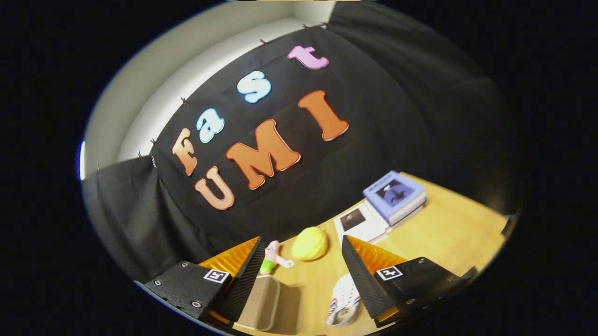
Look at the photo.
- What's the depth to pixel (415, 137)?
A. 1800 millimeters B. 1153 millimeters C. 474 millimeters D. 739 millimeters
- D
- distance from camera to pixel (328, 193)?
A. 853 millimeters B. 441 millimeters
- A
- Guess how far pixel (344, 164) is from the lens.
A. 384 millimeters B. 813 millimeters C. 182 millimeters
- B
